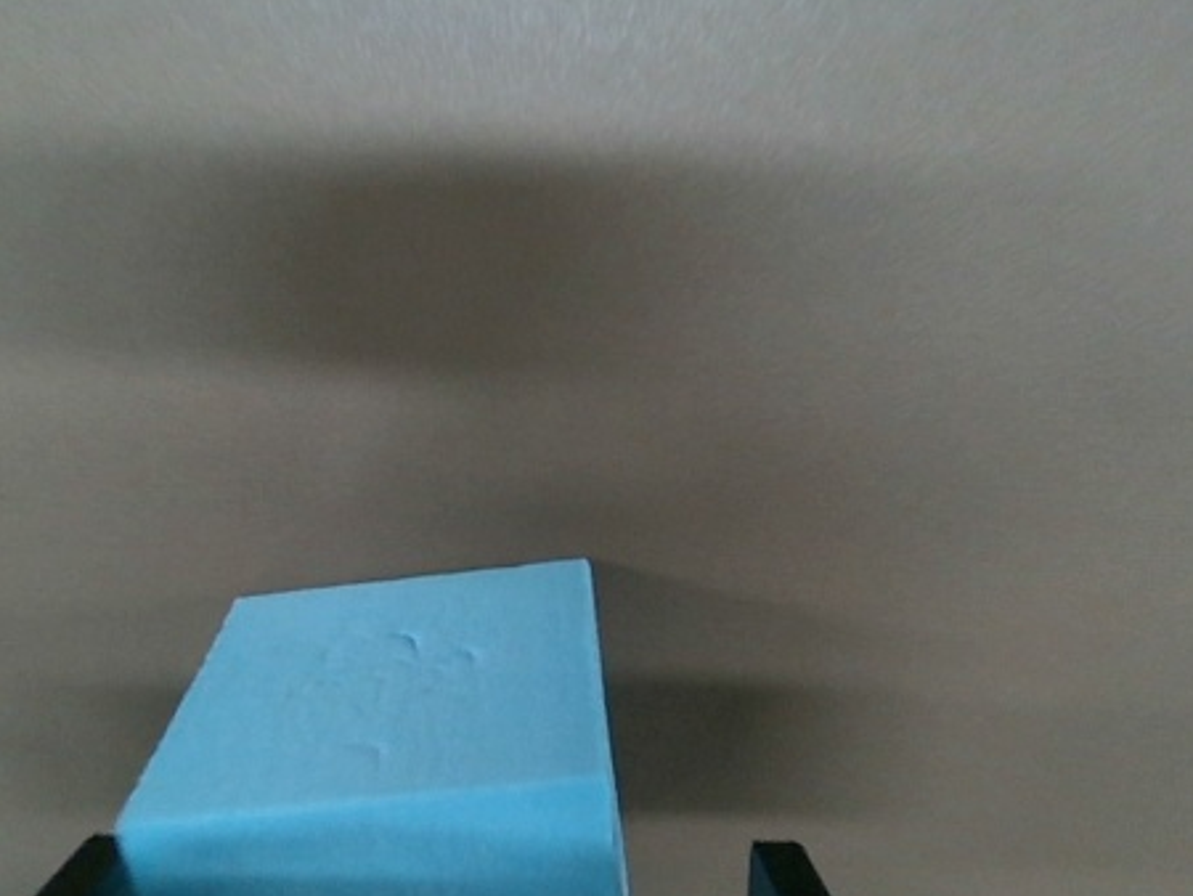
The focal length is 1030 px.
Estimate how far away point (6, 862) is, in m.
0.204
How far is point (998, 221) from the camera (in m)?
0.159
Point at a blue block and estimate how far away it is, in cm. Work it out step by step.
Pixel: (375, 846)
Endpoints: (137, 881), (619, 827)
Span in pixels = √((619 - 137)² + (881 - 827)²) = 485 px
Physical span ≈ 6.1 cm
Distance from the camera = focal length · physical span / span in pixels = 1030 · 6.1 / 485 = 13.0 cm
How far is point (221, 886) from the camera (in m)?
0.128
